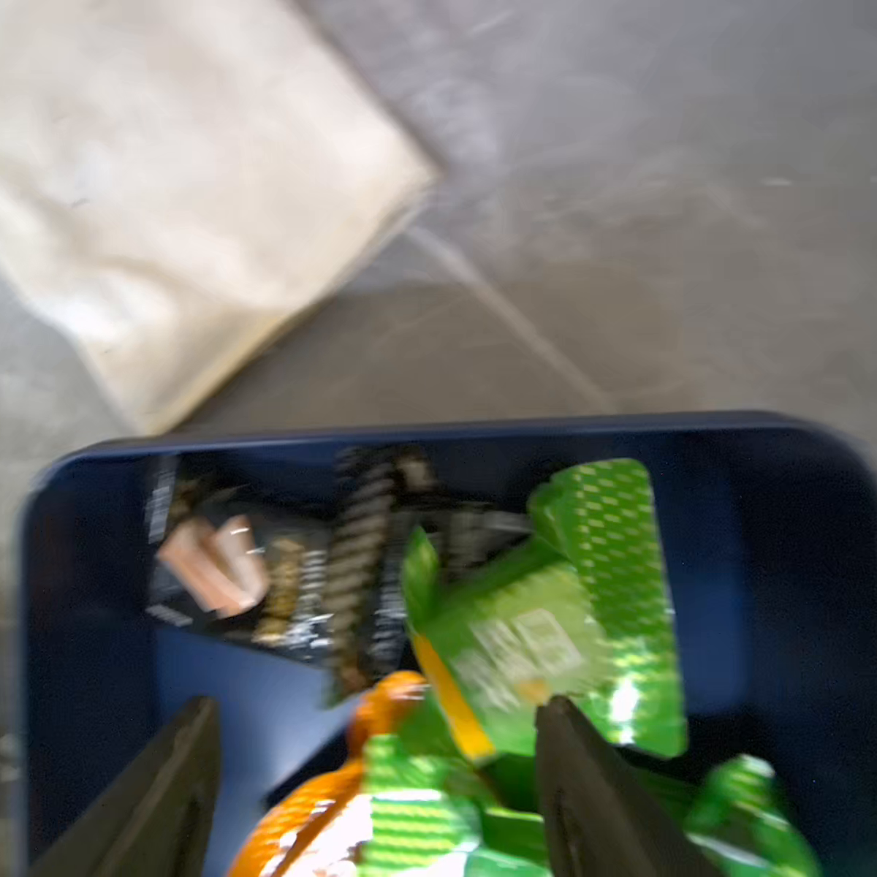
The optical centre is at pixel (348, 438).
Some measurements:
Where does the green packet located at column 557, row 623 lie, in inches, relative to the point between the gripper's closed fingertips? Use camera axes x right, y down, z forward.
[1.8, -0.4, 1.0]
